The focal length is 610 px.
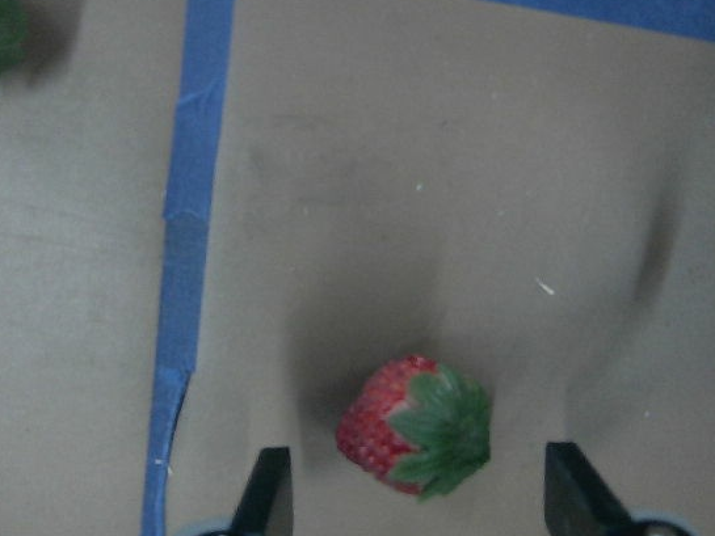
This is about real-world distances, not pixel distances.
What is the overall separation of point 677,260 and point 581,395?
0.042 meters

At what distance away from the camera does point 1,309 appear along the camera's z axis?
0.147 meters

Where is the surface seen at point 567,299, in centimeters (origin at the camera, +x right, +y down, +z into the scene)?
(5.3, 0.8, 15.3)

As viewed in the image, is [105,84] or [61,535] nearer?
[105,84]

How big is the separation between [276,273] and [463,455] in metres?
0.060

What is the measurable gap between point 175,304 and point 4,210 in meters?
0.043

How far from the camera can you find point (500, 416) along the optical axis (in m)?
0.161

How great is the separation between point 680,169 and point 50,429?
169 millimetres

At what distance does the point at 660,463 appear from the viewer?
0.168 m

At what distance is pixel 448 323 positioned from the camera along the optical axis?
6.02 inches

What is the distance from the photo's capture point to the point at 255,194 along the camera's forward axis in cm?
14.2

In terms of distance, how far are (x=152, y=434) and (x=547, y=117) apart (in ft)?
0.411

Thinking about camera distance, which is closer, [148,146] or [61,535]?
[148,146]

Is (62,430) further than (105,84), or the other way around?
(62,430)

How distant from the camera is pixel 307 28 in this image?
5.18 inches

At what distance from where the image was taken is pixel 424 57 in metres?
0.134

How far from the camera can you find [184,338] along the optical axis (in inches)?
5.95

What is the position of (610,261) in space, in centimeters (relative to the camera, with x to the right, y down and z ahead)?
(6.3, -0.2, 15.0)

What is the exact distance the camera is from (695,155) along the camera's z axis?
14.3 cm

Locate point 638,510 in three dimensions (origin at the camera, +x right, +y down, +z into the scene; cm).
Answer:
(7.9, 6.9, 17.2)

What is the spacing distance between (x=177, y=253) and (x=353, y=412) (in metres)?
0.056
